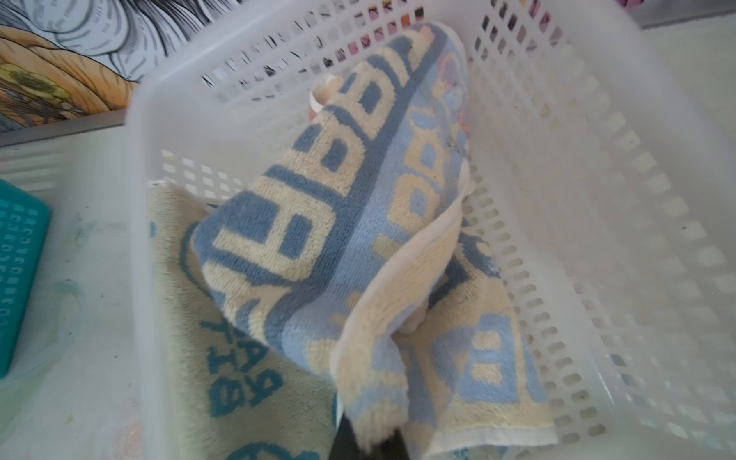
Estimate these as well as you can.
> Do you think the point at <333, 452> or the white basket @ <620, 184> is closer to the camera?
point at <333, 452>
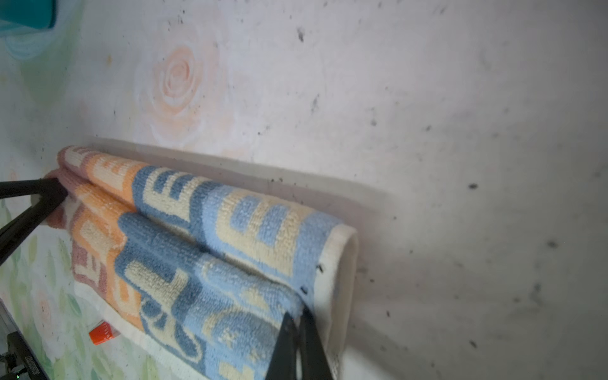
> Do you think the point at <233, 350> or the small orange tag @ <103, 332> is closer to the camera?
point at <233, 350>
